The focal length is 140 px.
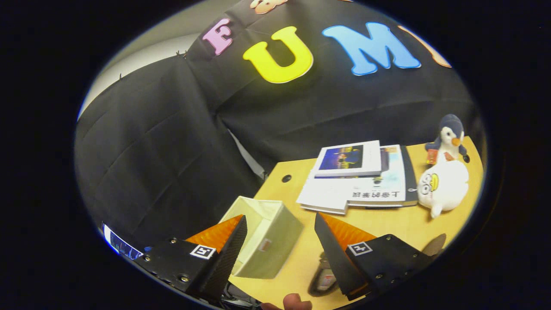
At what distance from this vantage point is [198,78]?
811mm

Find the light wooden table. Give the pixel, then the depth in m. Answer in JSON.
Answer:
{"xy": [387, 221], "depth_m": 0.272}

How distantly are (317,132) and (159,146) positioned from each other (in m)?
0.987

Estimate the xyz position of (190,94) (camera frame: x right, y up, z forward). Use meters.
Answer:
(-0.704, 0.603, 0.839)

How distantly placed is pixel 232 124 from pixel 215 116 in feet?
0.653

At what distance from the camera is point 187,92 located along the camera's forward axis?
0.815m

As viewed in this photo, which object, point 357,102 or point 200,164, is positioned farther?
point 200,164

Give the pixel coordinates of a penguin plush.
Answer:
(450, 135)

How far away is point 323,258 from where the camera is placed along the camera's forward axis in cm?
29.0

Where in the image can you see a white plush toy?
(443, 185)

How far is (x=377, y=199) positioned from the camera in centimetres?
29.4

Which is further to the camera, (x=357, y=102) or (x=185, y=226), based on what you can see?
(x=185, y=226)

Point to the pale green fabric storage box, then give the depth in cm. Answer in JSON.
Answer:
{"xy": [267, 237], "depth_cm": 27.8}

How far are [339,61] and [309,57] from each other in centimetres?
13.0

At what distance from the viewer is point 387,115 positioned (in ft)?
1.433

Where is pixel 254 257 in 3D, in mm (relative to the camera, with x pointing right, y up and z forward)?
(-57, -247, 241)

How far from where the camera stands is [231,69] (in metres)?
0.658

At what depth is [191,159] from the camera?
854 millimetres

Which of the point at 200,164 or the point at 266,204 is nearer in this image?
the point at 266,204

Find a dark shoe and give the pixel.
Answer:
[323, 277]

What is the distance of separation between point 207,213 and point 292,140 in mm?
849

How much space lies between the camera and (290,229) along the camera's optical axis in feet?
1.161
